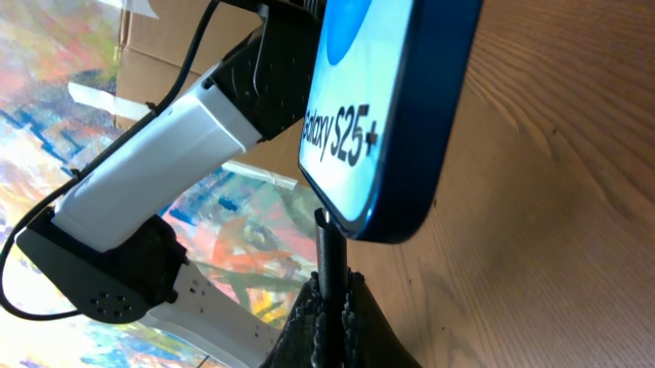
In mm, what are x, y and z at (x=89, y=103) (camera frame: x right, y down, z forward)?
(-615, -206, 862)

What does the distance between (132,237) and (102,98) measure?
73.1 centimetres

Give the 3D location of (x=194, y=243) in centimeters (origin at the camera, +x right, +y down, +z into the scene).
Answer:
(-42.9, 20.4, 109.9)

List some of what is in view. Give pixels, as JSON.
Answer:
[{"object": "charger", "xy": [328, 245]}]

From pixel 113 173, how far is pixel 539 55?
45.2 cm

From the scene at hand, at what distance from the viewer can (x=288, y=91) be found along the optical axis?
0.206m

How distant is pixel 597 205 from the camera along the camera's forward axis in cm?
27.5

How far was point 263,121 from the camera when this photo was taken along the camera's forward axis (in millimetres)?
216

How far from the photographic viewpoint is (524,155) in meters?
0.361

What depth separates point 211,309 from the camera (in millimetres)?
362

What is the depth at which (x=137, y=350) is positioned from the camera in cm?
145.4

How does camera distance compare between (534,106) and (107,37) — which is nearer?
(534,106)

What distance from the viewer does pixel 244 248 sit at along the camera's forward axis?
112.4 cm

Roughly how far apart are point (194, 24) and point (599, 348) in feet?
2.799

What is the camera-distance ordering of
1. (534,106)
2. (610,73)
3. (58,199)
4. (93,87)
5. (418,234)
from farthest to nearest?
(93,87)
(418,234)
(534,106)
(610,73)
(58,199)

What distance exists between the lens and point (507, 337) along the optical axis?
31.4 cm

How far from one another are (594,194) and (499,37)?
0.926 ft

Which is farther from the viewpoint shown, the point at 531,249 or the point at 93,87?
the point at 93,87
